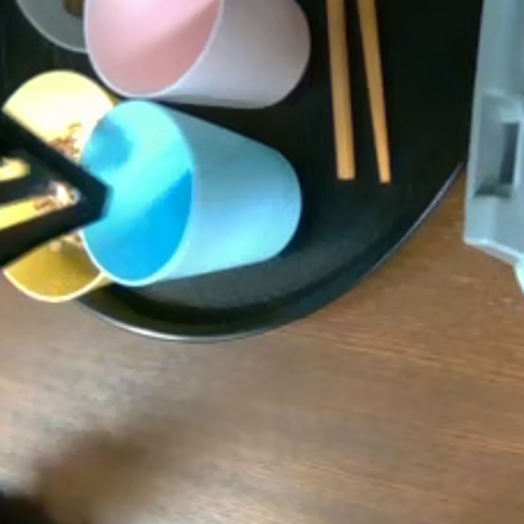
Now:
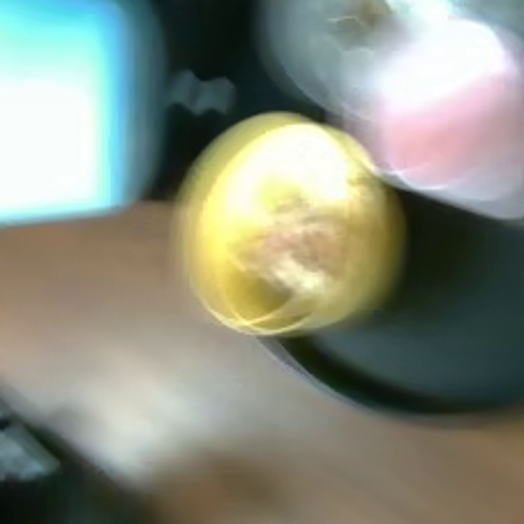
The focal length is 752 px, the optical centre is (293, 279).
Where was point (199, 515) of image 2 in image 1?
[82, 497]
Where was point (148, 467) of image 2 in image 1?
[21, 467]
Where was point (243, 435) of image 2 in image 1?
[100, 403]
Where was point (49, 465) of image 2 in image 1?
out of view
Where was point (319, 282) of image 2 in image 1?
hidden
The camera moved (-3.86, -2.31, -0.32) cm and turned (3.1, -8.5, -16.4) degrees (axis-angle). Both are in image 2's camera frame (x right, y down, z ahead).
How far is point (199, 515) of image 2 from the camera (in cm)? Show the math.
Same point in image 1: (82, 497)
Lens distortion: small
With the camera's turn undone = (82, 497) rotated by (-3.1, 8.5, 16.4) degrees = (138, 481)
Parallax in x = 138 - 199 = -61 px
Pixels from centre = 138 - 293 = -155 px
Depth = (focal length * move right - pixels from centre * move ahead) / parallax = (752 * (-3.86) - (-155) * (-0.32)) / (-61) = (-2902.72 - 49.6) / (-61) = -2952.32 / (-61) = 48.4 cm
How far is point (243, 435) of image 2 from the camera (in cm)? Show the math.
Same point in image 1: (100, 403)
Lens distortion: small
With the camera's turn undone = (100, 403) rotated by (-3.1, 8.5, 16.4) degrees = (181, 398)
Parallax in x = 181 - 243 = -62 px
Pixels from centre = 181 - 293 = -112 px
Depth = (focal length * move right - pixels from centre * move ahead) / parallax = (752 * (-3.86) - (-112) * (-0.32)) / (-62) = (-2902.72 - 35.84) / (-62) = -2938.56 / (-62) = 47.4 cm
